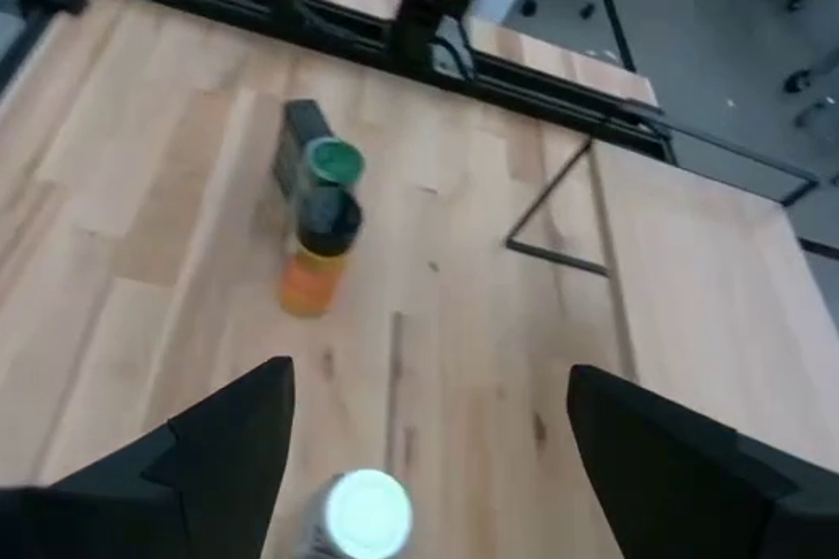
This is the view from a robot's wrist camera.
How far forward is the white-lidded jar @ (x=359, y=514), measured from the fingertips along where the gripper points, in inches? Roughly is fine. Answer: About 4 inches
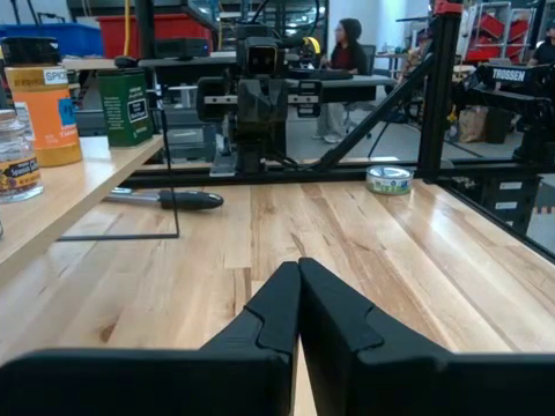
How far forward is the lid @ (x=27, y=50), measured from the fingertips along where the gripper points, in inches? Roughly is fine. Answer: About 10 inches
